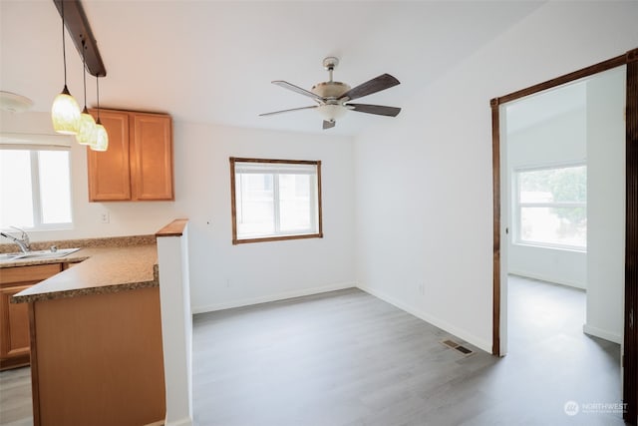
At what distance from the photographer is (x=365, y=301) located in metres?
3.79

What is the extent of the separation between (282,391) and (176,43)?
8.80 feet

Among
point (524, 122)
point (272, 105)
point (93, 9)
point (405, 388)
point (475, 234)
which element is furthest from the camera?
point (524, 122)

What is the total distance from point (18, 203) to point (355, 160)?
4.17m

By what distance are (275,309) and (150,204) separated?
6.69 feet

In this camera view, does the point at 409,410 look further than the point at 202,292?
No

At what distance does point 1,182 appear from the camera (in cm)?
284

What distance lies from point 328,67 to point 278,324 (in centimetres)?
270

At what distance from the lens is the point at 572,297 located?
12.4ft

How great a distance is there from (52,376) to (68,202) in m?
2.32

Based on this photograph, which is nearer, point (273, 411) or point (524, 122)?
point (273, 411)

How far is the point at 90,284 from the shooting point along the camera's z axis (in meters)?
1.53

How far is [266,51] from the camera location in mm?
2145

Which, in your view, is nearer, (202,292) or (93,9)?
(93,9)

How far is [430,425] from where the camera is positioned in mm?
1663

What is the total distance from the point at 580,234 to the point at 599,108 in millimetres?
2745

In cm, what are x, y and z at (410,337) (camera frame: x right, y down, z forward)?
(93, 127, 276)

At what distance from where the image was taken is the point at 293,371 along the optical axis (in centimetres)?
225

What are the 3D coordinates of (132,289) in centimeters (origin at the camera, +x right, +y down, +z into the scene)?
(-110, 45, 159)

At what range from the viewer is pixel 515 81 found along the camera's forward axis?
2164 mm

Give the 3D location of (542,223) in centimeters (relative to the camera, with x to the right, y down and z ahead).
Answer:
(407, 20, 493)

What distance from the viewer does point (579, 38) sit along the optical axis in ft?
5.81

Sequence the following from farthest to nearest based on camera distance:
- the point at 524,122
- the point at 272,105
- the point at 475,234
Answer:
the point at 524,122, the point at 272,105, the point at 475,234
